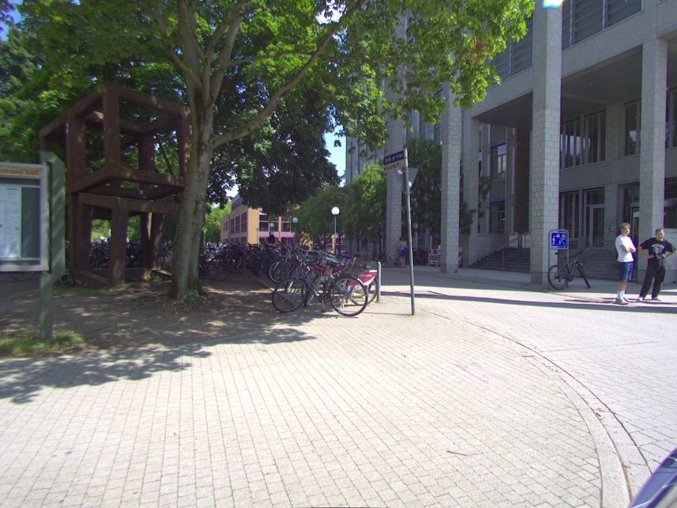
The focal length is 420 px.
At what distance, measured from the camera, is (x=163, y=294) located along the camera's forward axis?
819 centimetres

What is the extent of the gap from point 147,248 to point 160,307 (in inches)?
239

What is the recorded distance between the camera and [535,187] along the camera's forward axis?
14045 millimetres

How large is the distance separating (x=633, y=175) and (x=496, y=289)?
49.5ft

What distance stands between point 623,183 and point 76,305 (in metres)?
25.4

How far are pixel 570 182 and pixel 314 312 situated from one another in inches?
921

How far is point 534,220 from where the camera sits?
1410 cm

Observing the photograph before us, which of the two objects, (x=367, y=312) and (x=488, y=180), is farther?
(x=488, y=180)

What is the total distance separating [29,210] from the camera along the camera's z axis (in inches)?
201

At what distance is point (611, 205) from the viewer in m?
22.7

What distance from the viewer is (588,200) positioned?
2925cm

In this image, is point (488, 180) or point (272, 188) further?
point (488, 180)

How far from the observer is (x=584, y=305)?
32.0ft

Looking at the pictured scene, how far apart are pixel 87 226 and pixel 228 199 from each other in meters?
12.0

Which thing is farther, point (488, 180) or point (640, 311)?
point (488, 180)

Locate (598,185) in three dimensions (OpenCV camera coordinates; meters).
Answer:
(14.76, -3.76, 23.69)

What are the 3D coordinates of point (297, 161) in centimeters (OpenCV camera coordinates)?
(-157, -339, 1603)

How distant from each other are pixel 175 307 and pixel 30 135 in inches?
430

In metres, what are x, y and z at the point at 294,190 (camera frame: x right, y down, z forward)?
(-1.84, -2.61, 17.82)

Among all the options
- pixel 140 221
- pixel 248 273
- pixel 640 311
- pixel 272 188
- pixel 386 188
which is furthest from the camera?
pixel 386 188

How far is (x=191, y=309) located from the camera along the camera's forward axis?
289 inches

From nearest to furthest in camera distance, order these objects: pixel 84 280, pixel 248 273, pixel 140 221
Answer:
pixel 84 280 → pixel 140 221 → pixel 248 273

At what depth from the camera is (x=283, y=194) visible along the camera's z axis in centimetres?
1622
